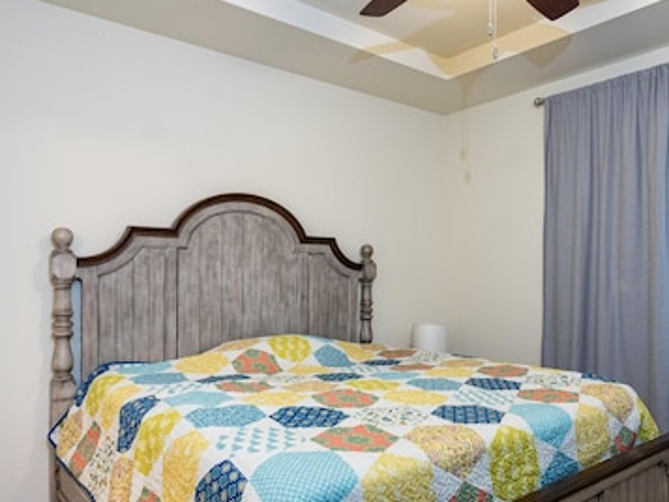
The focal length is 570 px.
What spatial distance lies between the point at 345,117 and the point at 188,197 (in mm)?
1282

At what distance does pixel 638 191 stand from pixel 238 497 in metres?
2.86

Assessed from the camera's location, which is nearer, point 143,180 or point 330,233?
point 143,180

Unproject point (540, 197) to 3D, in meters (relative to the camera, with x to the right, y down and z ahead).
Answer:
(1.42, -0.37, 3.77)

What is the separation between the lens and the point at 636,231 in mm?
3140

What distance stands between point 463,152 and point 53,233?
2.89m

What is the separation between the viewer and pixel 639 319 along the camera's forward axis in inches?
122

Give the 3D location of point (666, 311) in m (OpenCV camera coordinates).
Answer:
(1.87, 0.34, 2.97)

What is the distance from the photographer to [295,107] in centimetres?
374

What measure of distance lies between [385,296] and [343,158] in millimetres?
1031

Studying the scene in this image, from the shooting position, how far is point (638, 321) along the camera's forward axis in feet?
10.2

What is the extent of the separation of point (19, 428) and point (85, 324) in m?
0.56

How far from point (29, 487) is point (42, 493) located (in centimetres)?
7

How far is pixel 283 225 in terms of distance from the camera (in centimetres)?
354

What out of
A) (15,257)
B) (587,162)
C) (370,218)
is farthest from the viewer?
(370,218)

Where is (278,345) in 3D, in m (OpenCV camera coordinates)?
(-0.29, 0.52, 3.09)

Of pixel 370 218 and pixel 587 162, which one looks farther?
pixel 370 218

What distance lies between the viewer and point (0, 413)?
2.78m

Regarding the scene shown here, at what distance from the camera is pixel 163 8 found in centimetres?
299

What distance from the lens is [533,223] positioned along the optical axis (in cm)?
382

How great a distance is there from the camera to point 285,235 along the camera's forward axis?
3.54 meters

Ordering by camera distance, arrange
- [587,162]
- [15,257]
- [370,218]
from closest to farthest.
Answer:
[15,257] < [587,162] < [370,218]

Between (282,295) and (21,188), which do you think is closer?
(21,188)
